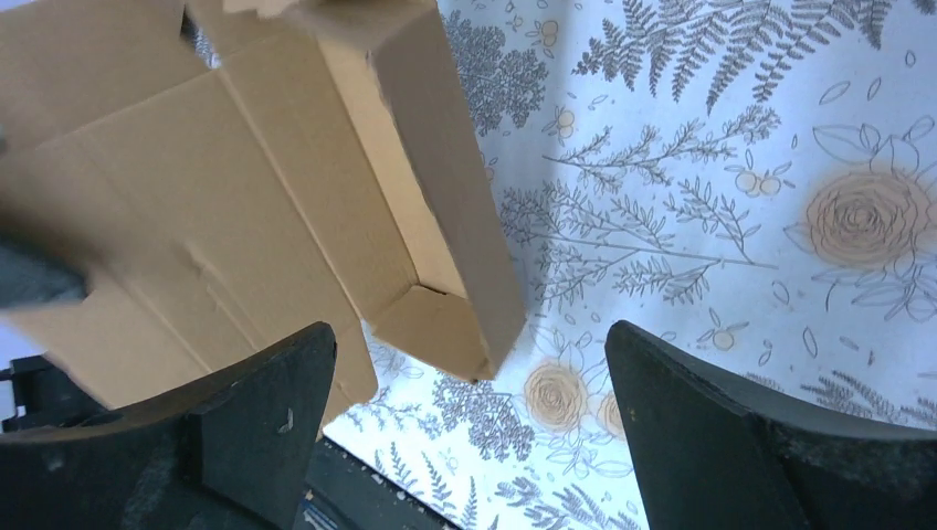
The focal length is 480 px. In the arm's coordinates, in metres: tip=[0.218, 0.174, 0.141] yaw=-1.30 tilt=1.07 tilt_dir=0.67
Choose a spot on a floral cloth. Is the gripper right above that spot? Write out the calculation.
Floral cloth: at (707, 138)
Going straight down, the gripper lands at: (620, 317)
Offset right in the image ~ 0.048 m
Offset up in the image ~ 0.090 m
Image right, in the arm's axes = (cos(yaw), sin(yaw)) = (cos(-1.30), sin(-1.30)) = (0.267, -0.964)
Image up, in the arm's axes = (-sin(yaw), cos(yaw)) = (0.964, 0.267)
Move = offset right * image right + offset up * image up = 0.048 * (0.267, -0.964) + 0.090 * (0.964, 0.267) = (0.100, -0.022) m
Goal = tip + move = (0.218, 0.174) + (0.100, -0.022) = (0.318, 0.152) m
Distance to move = sqrt(0.100**2 + (-0.022)**2) = 0.102 m
Lined up (within 0.02 m)? 0.102 >= 0.02, so no
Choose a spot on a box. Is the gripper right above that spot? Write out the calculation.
Box: at (259, 192)
Going straight down, the gripper lands at: (620, 317)
Offset right in the image ~ -0.136 m
Offset up in the image ~ 0.064 m
Image right, in the arm's axes = (cos(yaw), sin(yaw)) = (cos(-1.30), sin(-1.30)) = (0.267, -0.964)
Image up, in the arm's axes = (-sin(yaw), cos(yaw)) = (0.964, 0.267)
Move = offset right * image right + offset up * image up = -0.136 * (0.267, -0.964) + 0.064 * (0.964, 0.267) = (0.025, 0.148) m
Goal = tip + move = (0.218, 0.174) + (0.025, 0.148) = (0.243, 0.322) m
Distance to move = sqrt(0.025**2 + 0.148**2) = 0.150 m
Lined up (within 0.02 m)? 0.150 >= 0.02, so no
